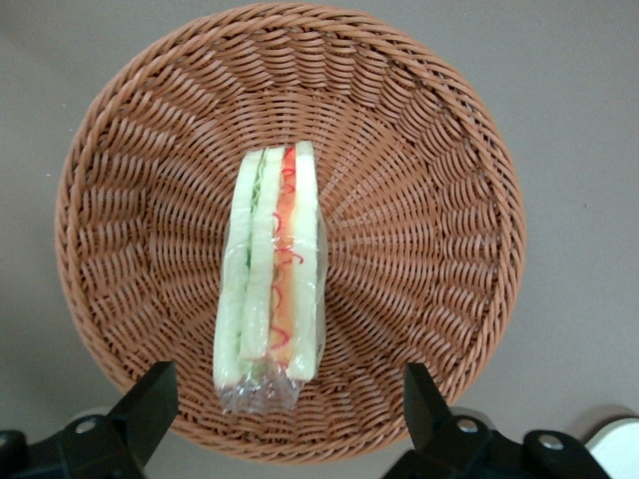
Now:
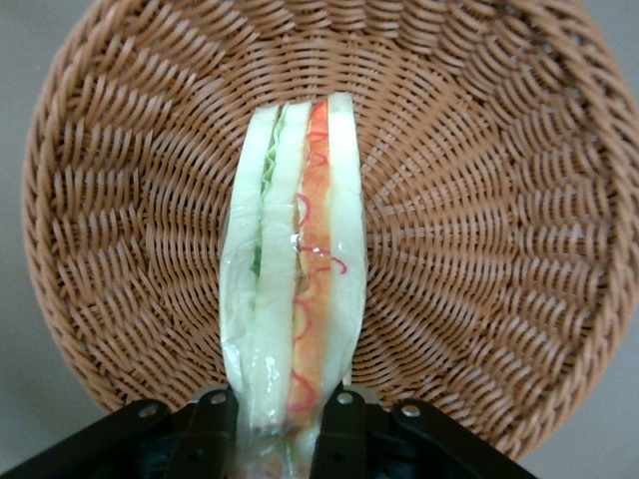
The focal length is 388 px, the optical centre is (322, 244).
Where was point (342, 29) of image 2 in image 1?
[309, 86]
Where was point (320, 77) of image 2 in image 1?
[292, 122]
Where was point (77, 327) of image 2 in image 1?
[94, 314]
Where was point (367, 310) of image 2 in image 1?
[328, 301]
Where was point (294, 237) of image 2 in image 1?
[272, 240]
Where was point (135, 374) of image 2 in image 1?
[139, 354]
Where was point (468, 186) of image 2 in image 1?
[403, 206]
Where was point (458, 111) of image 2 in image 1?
[395, 150]
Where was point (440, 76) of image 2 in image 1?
[382, 123]
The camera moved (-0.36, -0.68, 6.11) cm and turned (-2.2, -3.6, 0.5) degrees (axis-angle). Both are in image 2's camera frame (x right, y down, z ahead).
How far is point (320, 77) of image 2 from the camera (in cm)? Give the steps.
In image 1: (292, 122)
Lens distortion: small
With the camera's turn undone = (292, 122) rotated by (2.2, 3.6, -0.5) degrees = (315, 106)
Parallax in y = 106 - 77 = 29 px
Pixels from centre = 106 - 244 = -138 px
Depth = (focal length * move down - pixels from centre * move ahead) / parallax = (388 * (-0.68) - (-138) * 6.11) / 29 = (-263.84 - (-843.18)) / 29 = 579.34 / 29 = 20.0 cm
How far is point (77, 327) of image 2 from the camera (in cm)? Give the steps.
In image 1: (94, 314)
Lens distortion: small
With the camera's turn undone = (94, 314) rotated by (2.2, 3.6, -0.5) degrees = (127, 298)
Parallax in x = 127 - 77 = 50 px
Pixels from centre = 127 - 322 = -195 px
Depth = (focal length * move right - pixels from centre * move ahead) / parallax = (388 * (-0.36) - (-195) * 6.11) / 50 = (-139.68 - (-1191.45)) / 50 = 1051.77 / 50 = 21.0 cm
